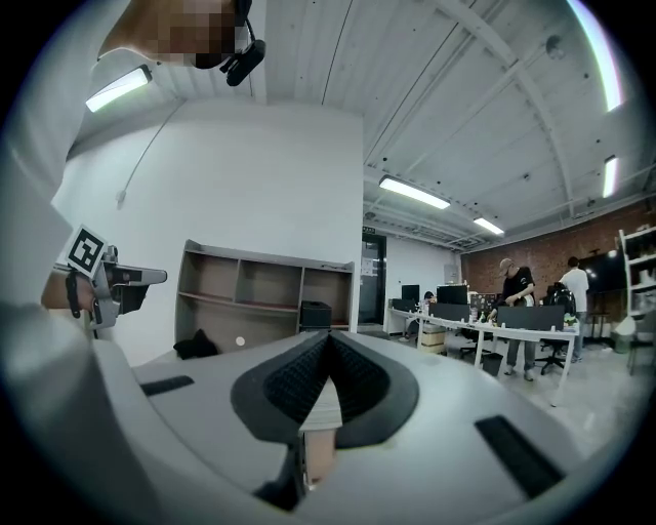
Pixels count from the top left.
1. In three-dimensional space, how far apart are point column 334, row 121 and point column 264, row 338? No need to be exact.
Estimated: 6 ft.
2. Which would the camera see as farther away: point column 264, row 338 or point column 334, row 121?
Point column 334, row 121, it's more distant.
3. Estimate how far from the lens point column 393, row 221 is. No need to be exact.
Depth: 12 ft.
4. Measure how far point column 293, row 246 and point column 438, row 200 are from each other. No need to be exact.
Somewhere around 7 ft.
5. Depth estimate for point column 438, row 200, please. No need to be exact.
The depth is 6 ft.
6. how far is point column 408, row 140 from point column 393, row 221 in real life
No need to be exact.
It's about 8 ft.
